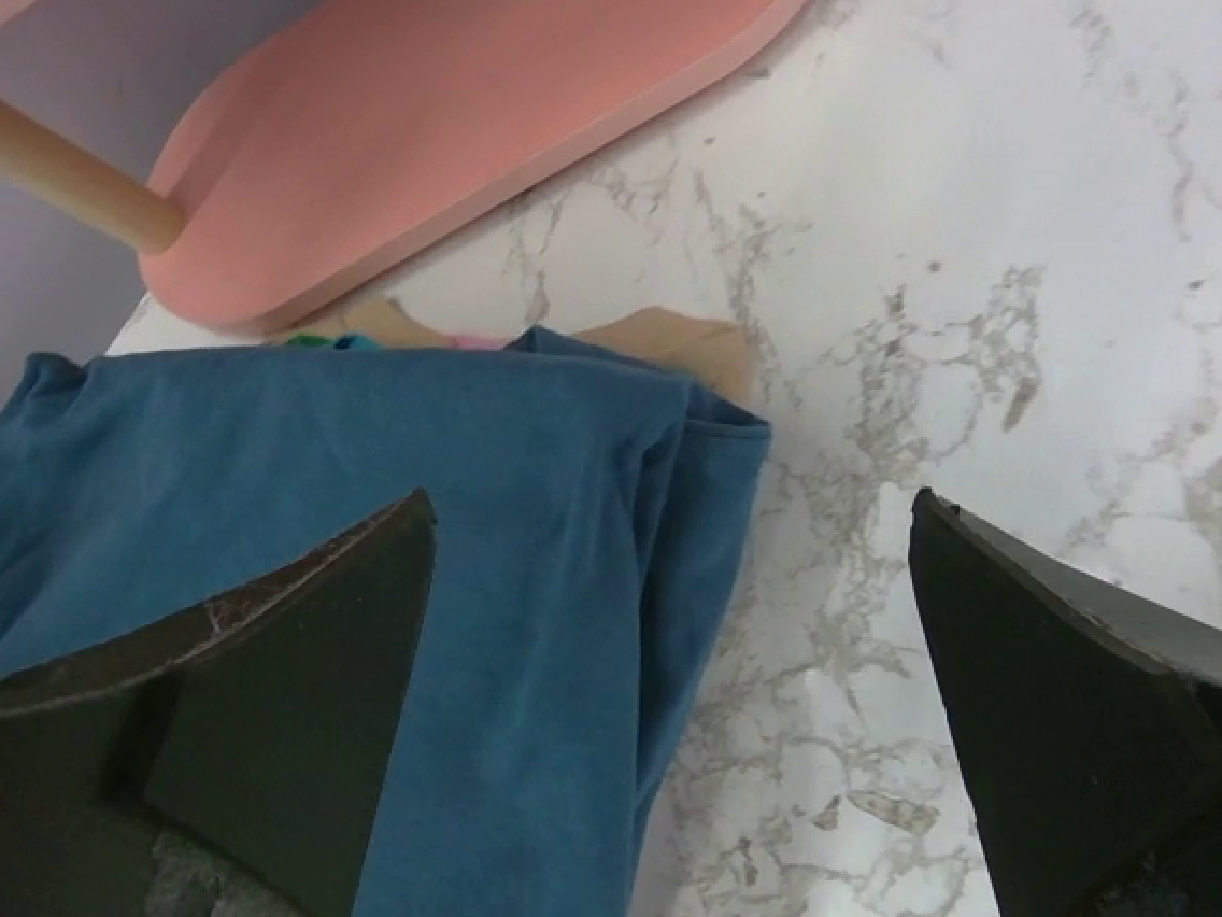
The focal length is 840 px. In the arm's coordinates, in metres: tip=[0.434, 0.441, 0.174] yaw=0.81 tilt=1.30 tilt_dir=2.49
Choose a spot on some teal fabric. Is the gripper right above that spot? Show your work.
Teal fabric: pixel (586, 474)
Going straight down, the gripper lands at: (835, 636)
Error right in the image ≈ -0.043 m
Error up in the image ≈ 0.029 m
Image right, in the arm's axes = (cos(yaw), sin(yaw)) = (cos(0.81), sin(0.81)) = (0.689, 0.724)
Image up, in the arm's axes = (-sin(yaw), cos(yaw)) = (-0.724, 0.689)
Move = error right × image right + error up × image up = -0.043 × (0.689, 0.724) + 0.029 × (-0.724, 0.689) = (-0.051, -0.011) m
Goal = tip + move = (0.434, 0.441) + (-0.051, -0.011) = (0.383, 0.430) m
Length of the move = √((-0.051)² + (-0.011)²) = 0.052 m
Lined up (within 0.02 m)? 0.052 ≥ 0.02, so no
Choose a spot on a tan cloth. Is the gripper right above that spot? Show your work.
Tan cloth: pixel (706, 347)
Going straight down, the gripper lands at: (835, 636)
Error right in the image ≈ -0.036 m
Error up in the image ≈ 0.103 m
Image right, in the arm's axes = (cos(yaw), sin(yaw)) = (cos(0.81), sin(0.81)) = (0.689, 0.724)
Image up, in the arm's axes = (-sin(yaw), cos(yaw)) = (-0.724, 0.689)
Move = error right × image right + error up × image up = -0.036 × (0.689, 0.724) + 0.103 × (-0.724, 0.689) = (-0.099, 0.045) m
Goal = tip + move = (0.434, 0.441) + (-0.099, 0.045) = (0.335, 0.486) m
Length of the move = √((-0.099)² + 0.045²) = 0.109 m
Lined up (within 0.02 m)? 0.109 ≥ 0.02, so no
